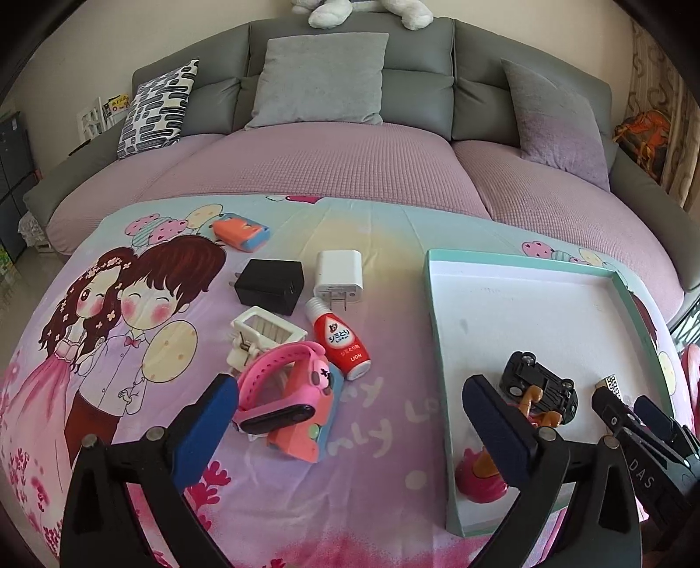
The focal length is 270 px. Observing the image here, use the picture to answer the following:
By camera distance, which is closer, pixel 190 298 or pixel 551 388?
pixel 551 388

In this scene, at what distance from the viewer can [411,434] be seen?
0.167m

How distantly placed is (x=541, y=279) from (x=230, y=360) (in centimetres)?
31.9

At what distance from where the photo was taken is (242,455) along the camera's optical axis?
153 mm

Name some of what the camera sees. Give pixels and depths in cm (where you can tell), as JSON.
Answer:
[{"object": "tablecloth", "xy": [385, 244], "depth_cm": 28.7}, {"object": "pink watch", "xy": [285, 393]}]

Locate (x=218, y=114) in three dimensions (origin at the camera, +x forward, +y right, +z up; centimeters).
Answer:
(76.0, -50.3, 71.7)

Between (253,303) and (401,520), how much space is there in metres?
0.207

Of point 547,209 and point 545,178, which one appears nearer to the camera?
point 547,209

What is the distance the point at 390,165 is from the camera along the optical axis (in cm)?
44.4

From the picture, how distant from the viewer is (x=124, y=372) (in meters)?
0.184

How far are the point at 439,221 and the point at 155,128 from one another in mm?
1041

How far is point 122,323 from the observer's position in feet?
0.712

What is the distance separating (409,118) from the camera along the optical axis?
2.280 ft

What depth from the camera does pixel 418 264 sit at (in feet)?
0.882

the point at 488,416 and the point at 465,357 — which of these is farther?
the point at 465,357

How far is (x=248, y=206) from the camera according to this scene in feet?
1.128

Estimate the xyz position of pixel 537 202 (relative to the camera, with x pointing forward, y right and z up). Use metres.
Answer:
(0.400, 0.366, 0.191)

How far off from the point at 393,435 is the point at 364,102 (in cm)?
78.7
